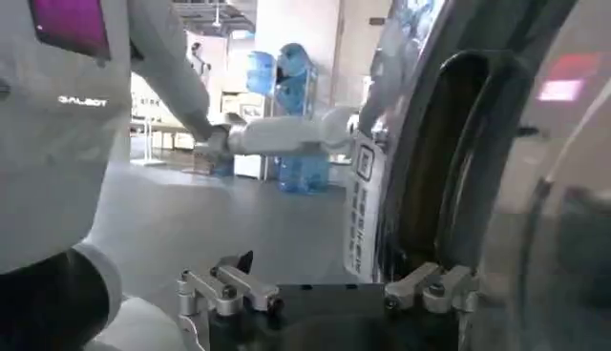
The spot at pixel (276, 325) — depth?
Roughly 12.1 centimetres

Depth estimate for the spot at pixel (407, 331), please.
Roughly 11.9 centimetres

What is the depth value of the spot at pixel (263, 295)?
Roughly 12.2 centimetres

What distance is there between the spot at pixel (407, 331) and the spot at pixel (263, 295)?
Roughly 5.6 centimetres

